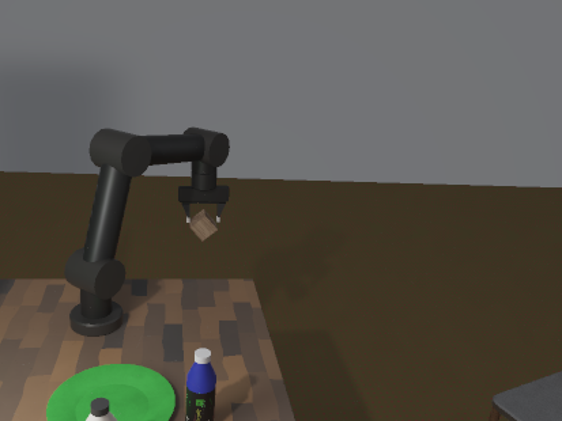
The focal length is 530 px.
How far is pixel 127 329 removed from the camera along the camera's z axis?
128.5 cm

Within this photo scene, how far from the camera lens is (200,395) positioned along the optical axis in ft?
3.111

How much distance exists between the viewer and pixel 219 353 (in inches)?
48.52

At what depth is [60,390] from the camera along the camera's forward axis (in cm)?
103.2

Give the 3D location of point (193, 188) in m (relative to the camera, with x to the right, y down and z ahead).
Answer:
(-0.256, -0.065, 1.521)

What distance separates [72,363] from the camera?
3.738 feet

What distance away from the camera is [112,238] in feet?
3.999

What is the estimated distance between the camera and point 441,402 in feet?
7.943

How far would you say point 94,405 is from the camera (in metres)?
0.819

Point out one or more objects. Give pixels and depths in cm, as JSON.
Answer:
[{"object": "plate", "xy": [128, 397], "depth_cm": 105.3}]
